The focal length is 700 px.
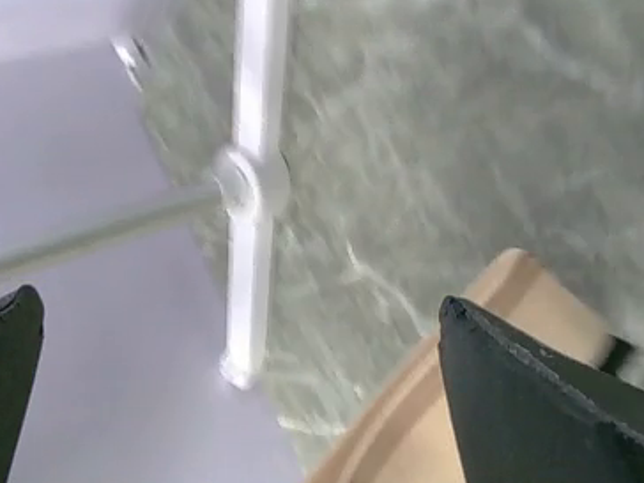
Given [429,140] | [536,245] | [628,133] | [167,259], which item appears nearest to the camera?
[628,133]

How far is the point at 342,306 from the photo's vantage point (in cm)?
48.0

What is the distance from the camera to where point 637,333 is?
31.5 centimetres

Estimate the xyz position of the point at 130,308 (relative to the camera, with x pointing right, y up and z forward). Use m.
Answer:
(-0.164, -0.057, 0.580)

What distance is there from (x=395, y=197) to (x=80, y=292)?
0.981ft

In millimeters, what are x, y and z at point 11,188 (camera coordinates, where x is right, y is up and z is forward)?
(-263, 45, 565)

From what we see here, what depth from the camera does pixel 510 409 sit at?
109 millimetres

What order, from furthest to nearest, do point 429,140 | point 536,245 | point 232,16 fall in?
point 232,16 > point 429,140 > point 536,245

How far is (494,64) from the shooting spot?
1.085 feet

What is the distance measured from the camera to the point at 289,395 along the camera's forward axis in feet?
1.865

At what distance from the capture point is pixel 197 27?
521 millimetres

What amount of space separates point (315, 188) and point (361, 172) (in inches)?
1.98

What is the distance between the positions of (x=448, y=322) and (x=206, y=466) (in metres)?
0.463

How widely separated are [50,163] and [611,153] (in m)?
0.463

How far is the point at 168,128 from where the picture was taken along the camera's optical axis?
0.603 meters

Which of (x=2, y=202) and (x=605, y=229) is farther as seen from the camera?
(x=2, y=202)

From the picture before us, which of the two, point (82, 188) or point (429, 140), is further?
point (82, 188)

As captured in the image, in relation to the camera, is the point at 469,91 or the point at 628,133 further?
the point at 469,91

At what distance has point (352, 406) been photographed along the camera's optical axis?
50.3 centimetres

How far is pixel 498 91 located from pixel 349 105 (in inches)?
4.19

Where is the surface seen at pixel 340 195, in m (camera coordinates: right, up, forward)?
(0.011, 0.029, 0.446)

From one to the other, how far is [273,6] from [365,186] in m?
0.124

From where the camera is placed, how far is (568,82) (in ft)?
1.000
